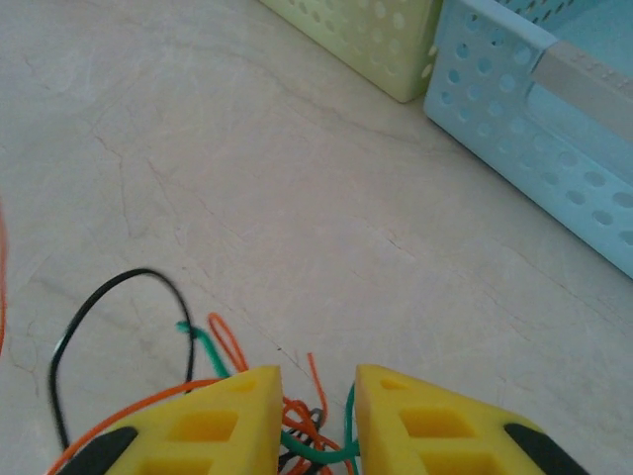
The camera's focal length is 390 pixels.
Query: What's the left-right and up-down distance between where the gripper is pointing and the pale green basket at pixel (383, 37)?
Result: right by 0.040m, then up by 0.079m
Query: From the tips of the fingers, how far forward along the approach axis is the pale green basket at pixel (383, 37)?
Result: approx. 0.192m
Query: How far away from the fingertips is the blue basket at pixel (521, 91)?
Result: approx. 0.164m
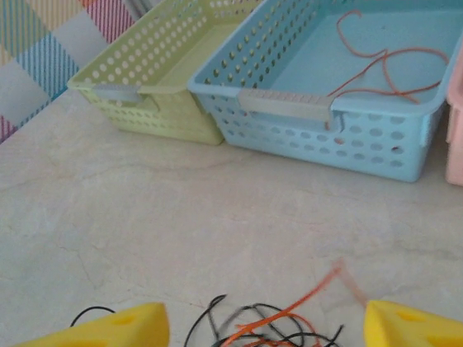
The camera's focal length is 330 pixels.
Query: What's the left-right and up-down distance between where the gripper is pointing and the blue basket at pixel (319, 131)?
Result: right by 0.045m, then up by 0.005m
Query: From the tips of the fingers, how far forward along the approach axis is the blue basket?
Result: approx. 0.185m
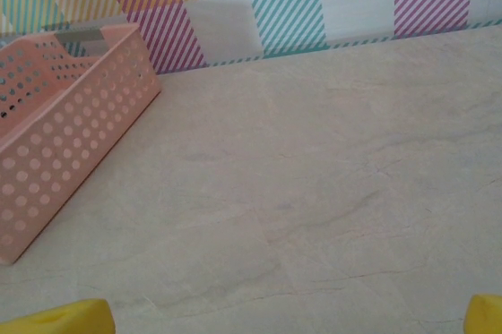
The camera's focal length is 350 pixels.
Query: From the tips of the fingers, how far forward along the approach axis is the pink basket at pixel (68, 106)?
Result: approx. 0.255m
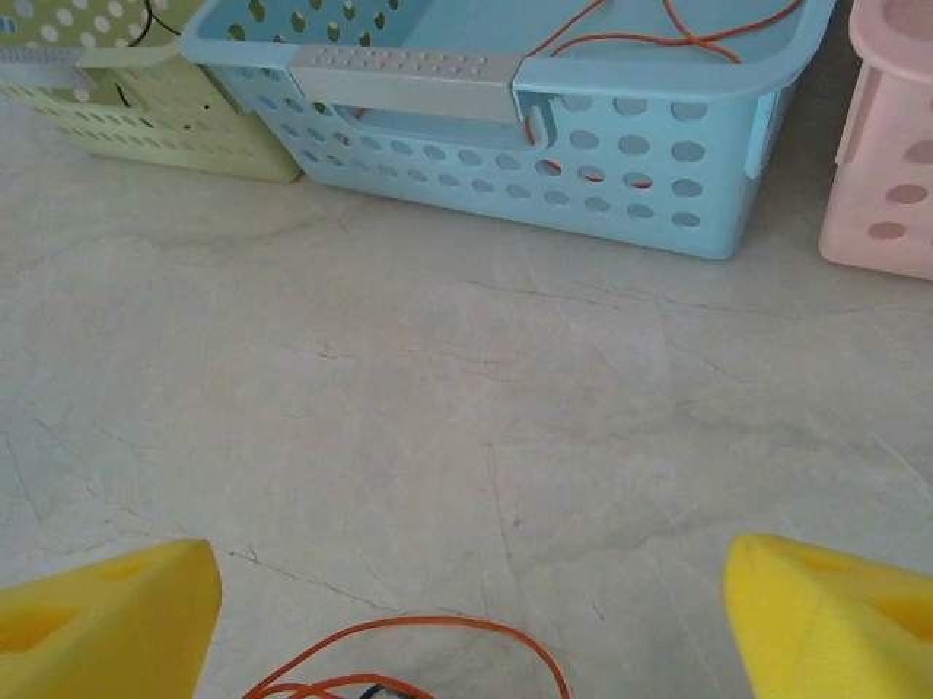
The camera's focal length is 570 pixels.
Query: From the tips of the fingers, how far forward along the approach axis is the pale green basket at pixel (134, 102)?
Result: approx. 0.222m
